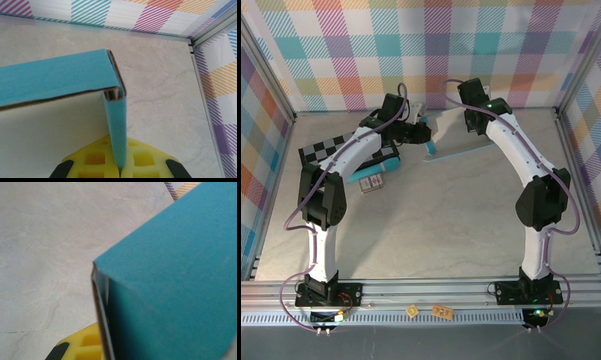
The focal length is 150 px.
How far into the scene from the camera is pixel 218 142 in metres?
0.454

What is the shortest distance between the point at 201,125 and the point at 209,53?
0.256m

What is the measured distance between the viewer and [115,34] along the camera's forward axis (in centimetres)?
39.5

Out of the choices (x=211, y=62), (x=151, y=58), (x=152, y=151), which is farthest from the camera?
(x=211, y=62)

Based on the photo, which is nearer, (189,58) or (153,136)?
(153,136)

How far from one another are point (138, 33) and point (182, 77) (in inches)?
7.24

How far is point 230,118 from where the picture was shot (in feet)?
1.420

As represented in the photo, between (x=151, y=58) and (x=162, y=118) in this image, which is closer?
(x=162, y=118)

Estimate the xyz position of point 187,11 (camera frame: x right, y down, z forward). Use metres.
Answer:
(0.191, -0.212, 0.390)

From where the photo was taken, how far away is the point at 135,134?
0.338 metres

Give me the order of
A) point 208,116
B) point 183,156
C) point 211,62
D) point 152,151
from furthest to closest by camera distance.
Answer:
point 211,62 → point 208,116 → point 183,156 → point 152,151

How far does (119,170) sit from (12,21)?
40.2 centimetres

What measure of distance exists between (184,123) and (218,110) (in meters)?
0.169

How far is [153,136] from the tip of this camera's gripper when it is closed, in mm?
283

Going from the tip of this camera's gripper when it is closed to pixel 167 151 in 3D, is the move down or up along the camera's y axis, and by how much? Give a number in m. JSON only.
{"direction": "down", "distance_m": 0.115}

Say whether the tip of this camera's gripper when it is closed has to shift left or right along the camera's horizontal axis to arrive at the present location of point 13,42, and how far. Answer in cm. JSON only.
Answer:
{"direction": "left", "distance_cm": 22.2}

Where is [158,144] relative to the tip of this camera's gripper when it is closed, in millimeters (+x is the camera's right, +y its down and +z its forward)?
(98, 98, 256)

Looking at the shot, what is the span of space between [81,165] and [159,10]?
16.22 inches

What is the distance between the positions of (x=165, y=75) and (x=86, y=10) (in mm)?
266

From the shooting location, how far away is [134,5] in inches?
13.82

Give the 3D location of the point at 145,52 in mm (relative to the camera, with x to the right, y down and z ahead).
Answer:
(83, -106, 413)

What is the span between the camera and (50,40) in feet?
1.099

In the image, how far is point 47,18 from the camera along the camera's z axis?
0.357 m

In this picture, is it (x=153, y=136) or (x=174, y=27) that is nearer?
(x=153, y=136)

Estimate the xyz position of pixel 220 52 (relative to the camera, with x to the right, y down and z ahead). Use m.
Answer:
(0.330, -0.119, 0.460)

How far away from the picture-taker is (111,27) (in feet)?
1.361

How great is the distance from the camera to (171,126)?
0.374 metres
